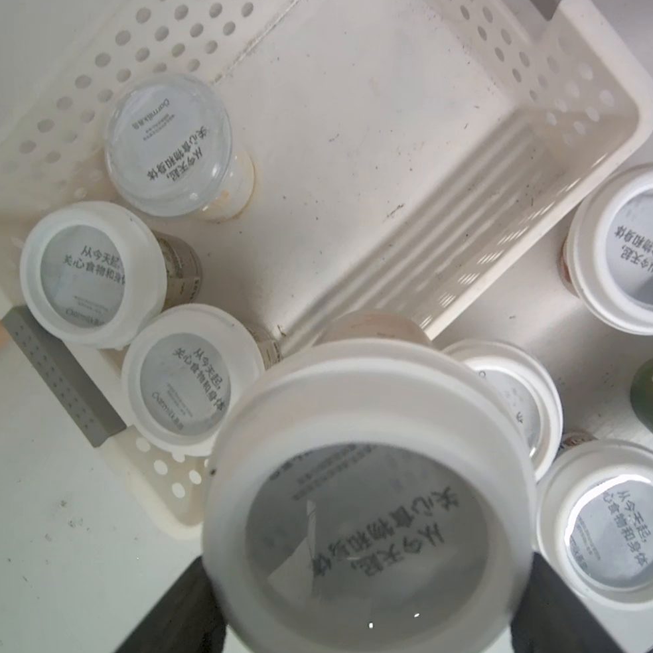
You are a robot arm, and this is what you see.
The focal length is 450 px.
Judging by the image, how wide do you think the yogurt cup located at 103,272 is? Answer in a sentence.
Answer:
My estimate is 7.2 cm.
